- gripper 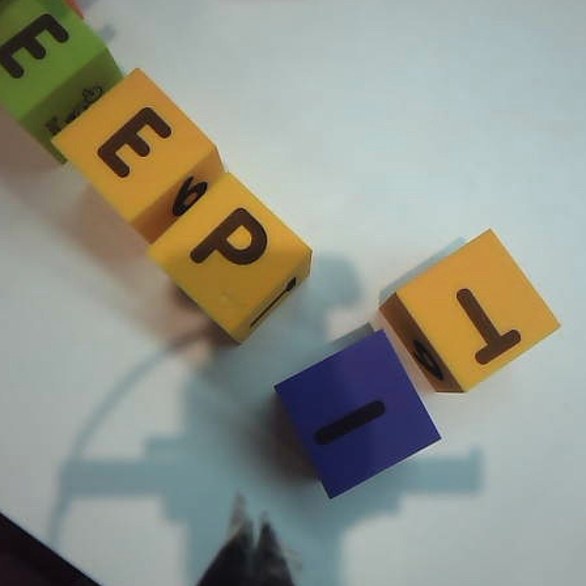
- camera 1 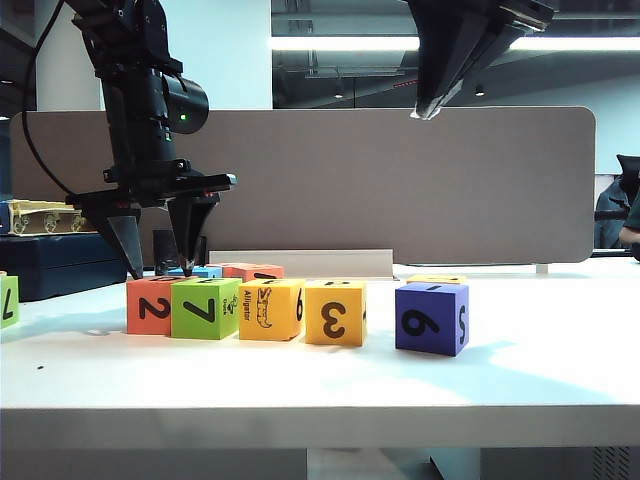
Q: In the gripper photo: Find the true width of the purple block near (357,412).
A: approx. 4.9 cm
